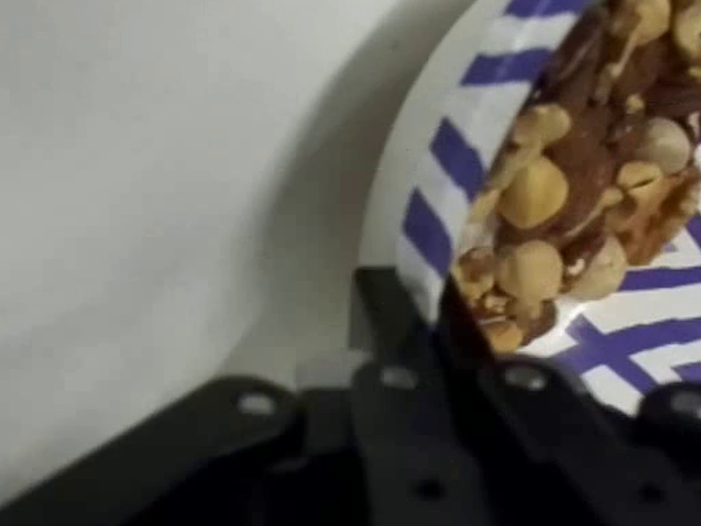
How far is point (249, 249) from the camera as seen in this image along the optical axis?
178 mm

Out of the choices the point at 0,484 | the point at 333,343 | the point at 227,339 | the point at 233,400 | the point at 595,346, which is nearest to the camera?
the point at 233,400

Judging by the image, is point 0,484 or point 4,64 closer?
point 4,64

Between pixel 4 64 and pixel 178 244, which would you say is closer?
pixel 4 64

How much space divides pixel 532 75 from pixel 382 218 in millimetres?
32

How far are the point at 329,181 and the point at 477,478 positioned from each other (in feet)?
0.312

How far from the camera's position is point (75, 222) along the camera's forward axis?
0.472 feet

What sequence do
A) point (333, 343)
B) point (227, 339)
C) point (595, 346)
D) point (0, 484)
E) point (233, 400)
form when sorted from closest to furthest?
point (233, 400)
point (0, 484)
point (227, 339)
point (333, 343)
point (595, 346)

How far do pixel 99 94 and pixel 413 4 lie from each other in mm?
74

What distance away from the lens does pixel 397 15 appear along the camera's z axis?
0.619 feet

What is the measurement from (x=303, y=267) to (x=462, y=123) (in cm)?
5.4

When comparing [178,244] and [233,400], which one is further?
[178,244]

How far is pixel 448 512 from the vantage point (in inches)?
3.81

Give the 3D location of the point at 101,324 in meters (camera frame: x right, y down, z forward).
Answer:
(-0.039, 0.010, 0.155)

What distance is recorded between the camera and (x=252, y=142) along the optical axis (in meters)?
0.169

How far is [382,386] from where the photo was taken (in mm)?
128

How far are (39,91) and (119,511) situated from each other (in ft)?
0.201

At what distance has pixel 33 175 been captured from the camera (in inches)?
5.32

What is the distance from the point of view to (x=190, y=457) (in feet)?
0.354

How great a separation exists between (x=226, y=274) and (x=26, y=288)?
0.138ft

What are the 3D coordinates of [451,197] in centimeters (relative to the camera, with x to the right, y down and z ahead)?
(1.4, -1.0, 15.2)

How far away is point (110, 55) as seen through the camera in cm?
13.9

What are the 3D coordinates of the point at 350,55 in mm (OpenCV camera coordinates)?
(0, -37, 181)
